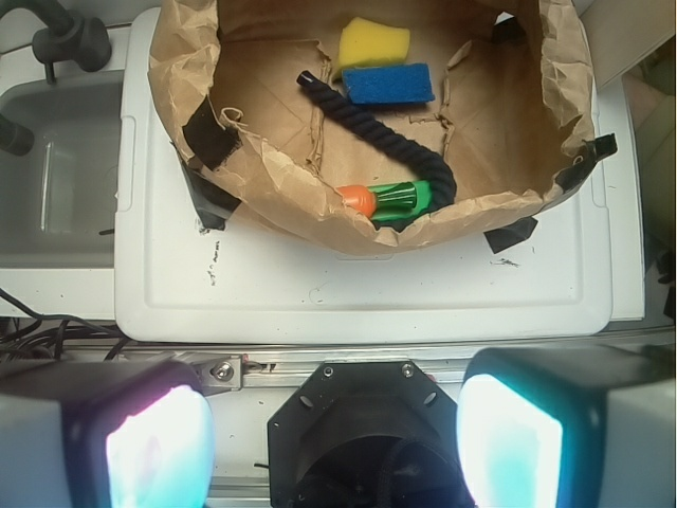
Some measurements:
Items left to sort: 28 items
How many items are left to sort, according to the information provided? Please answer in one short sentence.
There are 28 items left to sort.

point x=645, y=32 further from lens than point x=47, y=121
Return a boolean.
False

Calculate the distance from the blue sponge at x=389, y=85 to point x=430, y=116.
0.046 m

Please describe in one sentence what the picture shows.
The picture shows an open brown paper bag containing several colourful items on a white surface beside a grey sink, with two glowing gripper fingers in the foreground.

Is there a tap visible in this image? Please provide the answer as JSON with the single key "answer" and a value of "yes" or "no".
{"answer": "yes"}

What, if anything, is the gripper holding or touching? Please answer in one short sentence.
The gripper is not holding anything.

What's the z-distance of the blue sponge at x=389, y=85 from the camera?
0.265 m

